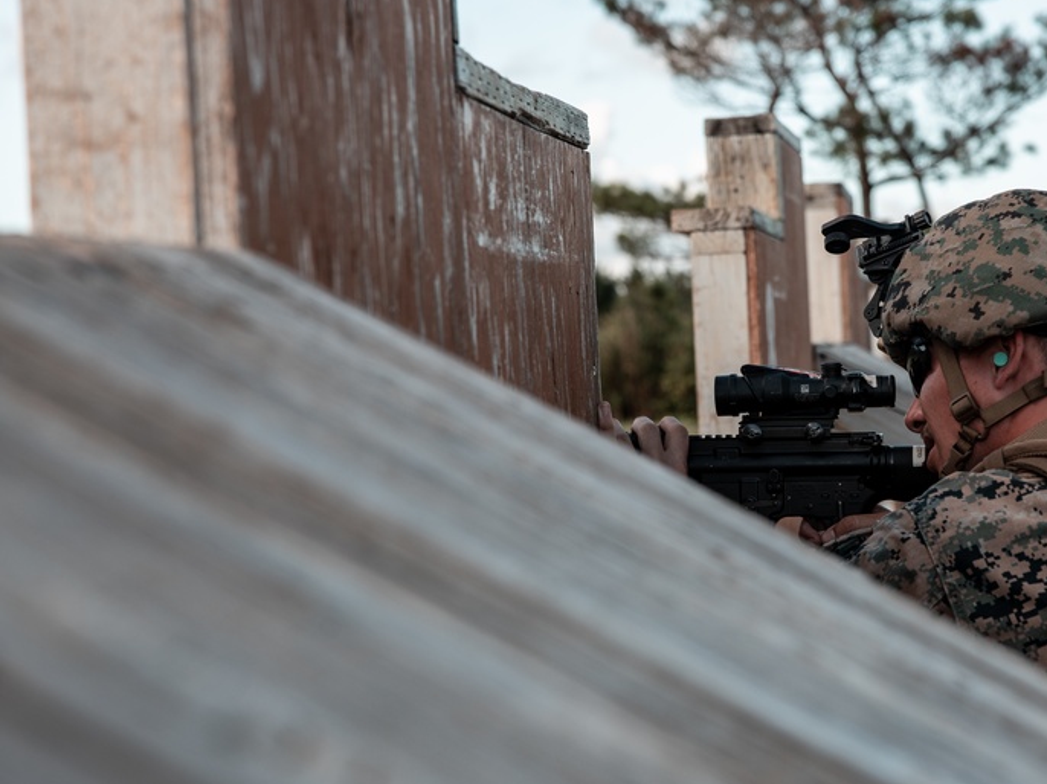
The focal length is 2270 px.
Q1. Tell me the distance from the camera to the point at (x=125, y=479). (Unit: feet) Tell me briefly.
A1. Estimated at 3.7 ft.

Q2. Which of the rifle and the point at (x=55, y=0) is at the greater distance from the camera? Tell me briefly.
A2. The rifle is the farther one.

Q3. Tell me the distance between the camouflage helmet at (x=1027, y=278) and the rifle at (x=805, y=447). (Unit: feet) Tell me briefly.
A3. I'd say 0.9 ft.

